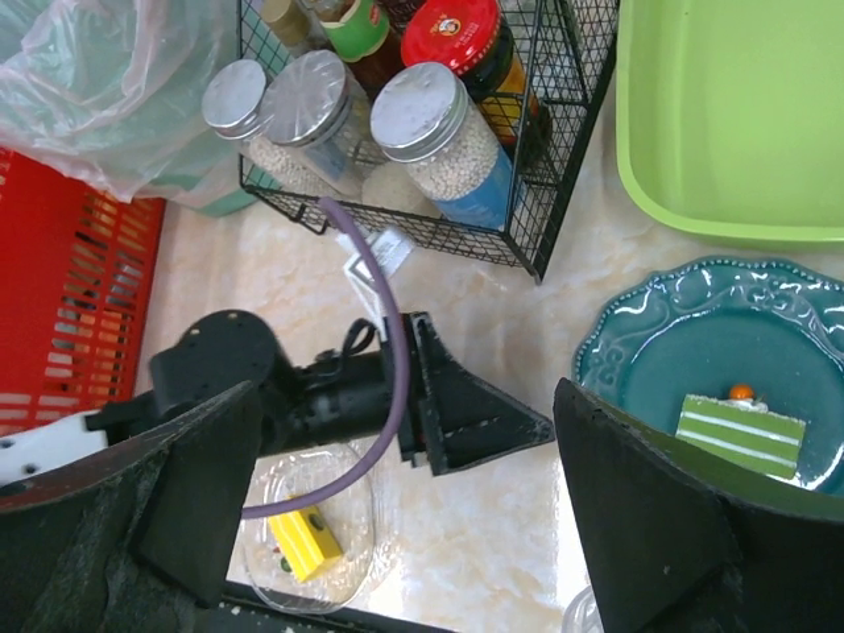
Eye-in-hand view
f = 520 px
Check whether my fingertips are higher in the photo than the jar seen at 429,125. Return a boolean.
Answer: False.
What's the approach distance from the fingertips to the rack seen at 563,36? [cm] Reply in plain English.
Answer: The approach depth from the fingertips to the rack seen at 563,36 is about 27.9 cm.
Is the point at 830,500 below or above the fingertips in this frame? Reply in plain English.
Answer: The point at 830,500 appears below the fingertips in the frame.
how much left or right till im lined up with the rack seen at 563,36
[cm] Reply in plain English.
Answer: Seen from the wrist camera, the rack seen at 563,36 is offset from the fingertips by 9.8 cm to the right.
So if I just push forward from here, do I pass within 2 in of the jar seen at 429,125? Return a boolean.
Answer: true
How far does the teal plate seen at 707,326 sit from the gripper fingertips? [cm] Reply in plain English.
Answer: The gap between the jaw tips and the teal plate seen at 707,326 is about 28.9 cm.
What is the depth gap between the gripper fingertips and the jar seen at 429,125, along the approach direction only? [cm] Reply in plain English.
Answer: The remaining forward travel before the fingers are even with the jar seen at 429,125 is 18.0 cm.
